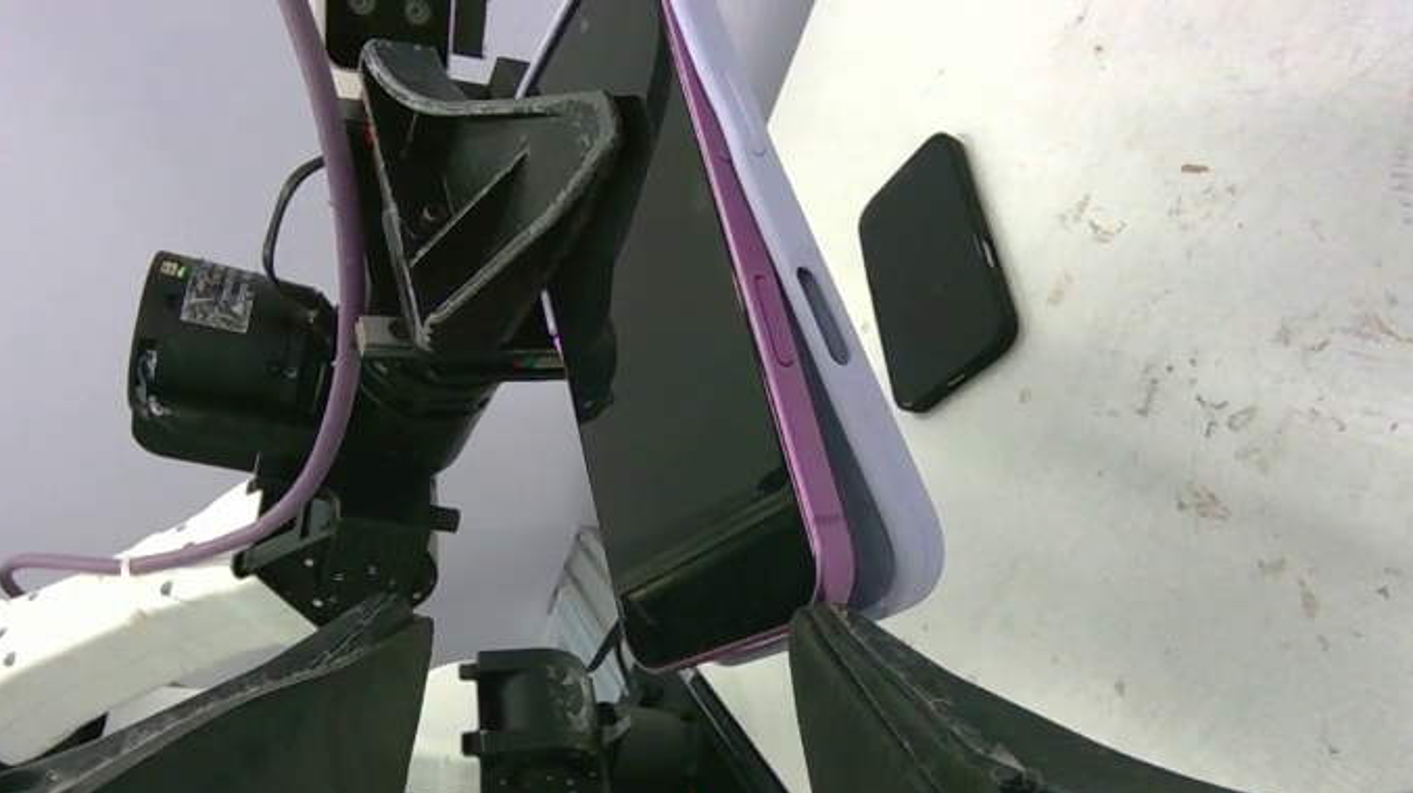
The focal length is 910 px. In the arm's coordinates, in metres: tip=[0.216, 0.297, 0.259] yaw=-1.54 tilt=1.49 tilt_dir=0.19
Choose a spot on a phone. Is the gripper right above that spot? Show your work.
Phone: at (685, 418)
Where the gripper would land: (750, 640)
Offset right in the picture: about 0.002 m
Offset up in the picture: about 0.042 m
Picture right, in the arm's axes = (cos(yaw), sin(yaw)) = (cos(-1.54), sin(-1.54)) = (0.031, -1.000)
Picture up, in the arm's axes = (-sin(yaw), cos(yaw)) = (1.000, 0.031)
Move = offset right * picture right + offset up * picture up = 0.002 * (0.031, -1.000) + 0.042 * (1.000, 0.031) = (0.042, -0.001) m
Goal = tip + move = (0.216, 0.297) + (0.042, -0.001) = (0.258, 0.296) m
Distance to move = sqrt(0.042^2 + (-0.001)^2) = 0.042 m
Lined up (within 0.02 m)? 0.042 >= 0.02, so no
